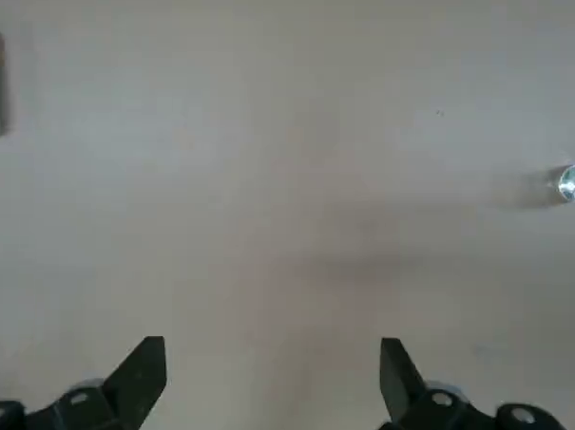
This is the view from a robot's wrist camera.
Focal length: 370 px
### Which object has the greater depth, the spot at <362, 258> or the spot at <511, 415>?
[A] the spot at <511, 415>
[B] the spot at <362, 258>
[B] the spot at <362, 258>

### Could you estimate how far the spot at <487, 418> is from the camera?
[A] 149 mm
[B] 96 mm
[B] 96 mm

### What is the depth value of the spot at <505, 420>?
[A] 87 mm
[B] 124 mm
[A] 87 mm

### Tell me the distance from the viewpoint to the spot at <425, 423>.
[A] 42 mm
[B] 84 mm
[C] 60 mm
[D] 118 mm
[B] 84 mm

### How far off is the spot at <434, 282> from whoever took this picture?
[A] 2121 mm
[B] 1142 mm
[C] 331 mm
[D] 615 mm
[D] 615 mm

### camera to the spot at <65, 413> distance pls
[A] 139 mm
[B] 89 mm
[B] 89 mm

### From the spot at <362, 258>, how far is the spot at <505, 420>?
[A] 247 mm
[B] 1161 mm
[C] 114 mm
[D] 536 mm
[D] 536 mm

